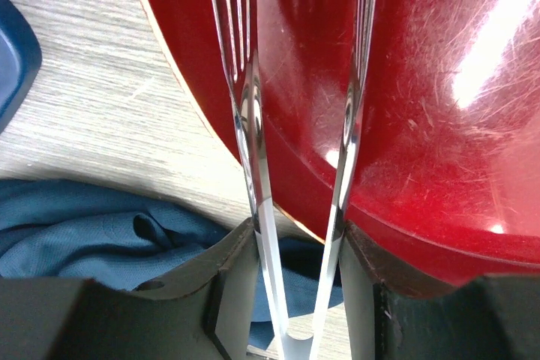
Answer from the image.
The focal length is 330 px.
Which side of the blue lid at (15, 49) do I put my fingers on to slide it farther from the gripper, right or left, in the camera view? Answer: right
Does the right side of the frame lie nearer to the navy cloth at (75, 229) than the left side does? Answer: no
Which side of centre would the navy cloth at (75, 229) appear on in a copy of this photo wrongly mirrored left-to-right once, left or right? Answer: right
